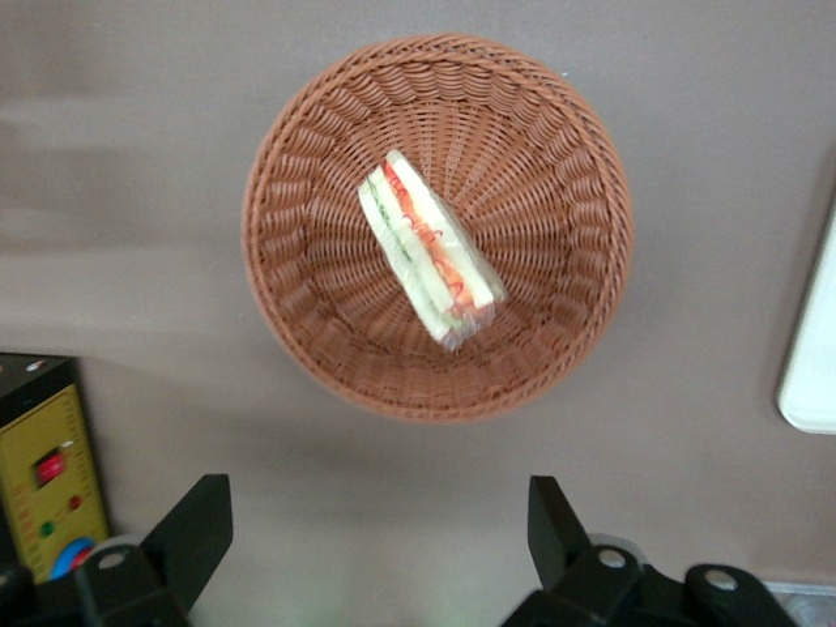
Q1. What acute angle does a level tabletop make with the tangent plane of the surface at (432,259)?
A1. Approximately 41 degrees

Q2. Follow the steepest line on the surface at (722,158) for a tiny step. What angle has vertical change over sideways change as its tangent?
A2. Approximately 0 degrees

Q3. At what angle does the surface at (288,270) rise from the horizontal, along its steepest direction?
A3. Approximately 60 degrees

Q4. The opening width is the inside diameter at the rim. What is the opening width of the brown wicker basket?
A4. Approximately 274 mm

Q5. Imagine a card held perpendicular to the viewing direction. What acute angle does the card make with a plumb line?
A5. Approximately 71 degrees

